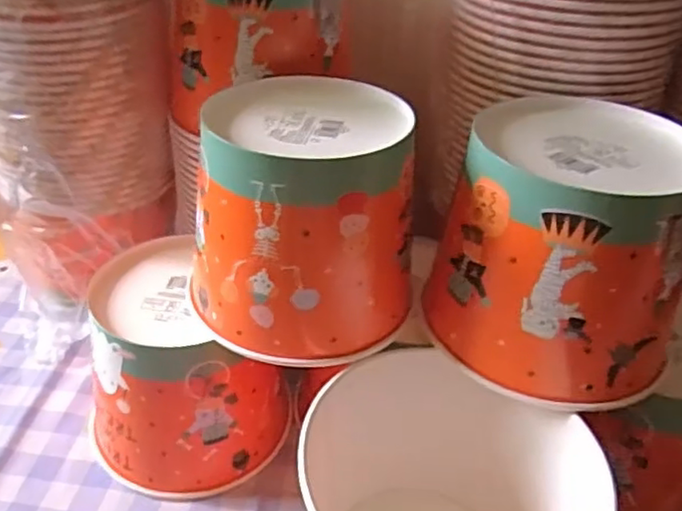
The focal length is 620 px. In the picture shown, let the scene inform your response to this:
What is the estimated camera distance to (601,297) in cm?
34.1

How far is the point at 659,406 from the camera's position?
0.40 m

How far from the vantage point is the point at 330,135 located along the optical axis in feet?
1.23

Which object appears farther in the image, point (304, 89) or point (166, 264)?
point (166, 264)

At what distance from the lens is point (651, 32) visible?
417 mm

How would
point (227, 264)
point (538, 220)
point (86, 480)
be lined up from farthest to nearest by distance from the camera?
point (86, 480) > point (227, 264) > point (538, 220)

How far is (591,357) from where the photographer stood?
361 mm

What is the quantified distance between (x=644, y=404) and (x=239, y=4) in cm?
37.5

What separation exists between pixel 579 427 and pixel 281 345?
0.590ft

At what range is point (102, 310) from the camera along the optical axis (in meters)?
0.44

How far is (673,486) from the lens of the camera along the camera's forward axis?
0.42 meters

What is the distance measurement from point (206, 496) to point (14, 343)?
0.26m

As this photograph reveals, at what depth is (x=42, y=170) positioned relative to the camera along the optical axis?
47.3 centimetres

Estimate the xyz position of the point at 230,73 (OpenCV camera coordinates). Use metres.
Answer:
(-0.083, -0.137, 0.451)

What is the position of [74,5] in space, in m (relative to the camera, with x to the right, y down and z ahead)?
(-0.185, -0.174, 0.410)

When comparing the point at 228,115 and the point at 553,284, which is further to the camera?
the point at 228,115

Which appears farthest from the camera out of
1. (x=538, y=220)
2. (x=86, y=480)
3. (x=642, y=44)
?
(x=86, y=480)

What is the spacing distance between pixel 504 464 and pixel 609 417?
2.82 inches

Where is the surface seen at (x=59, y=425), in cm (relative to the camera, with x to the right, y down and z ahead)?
(-23.4, 14.1, 51.1)

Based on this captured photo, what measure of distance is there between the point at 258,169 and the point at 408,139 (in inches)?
3.51

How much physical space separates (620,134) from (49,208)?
1.398ft

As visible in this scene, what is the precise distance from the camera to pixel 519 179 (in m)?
0.33

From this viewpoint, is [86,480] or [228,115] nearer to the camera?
[228,115]
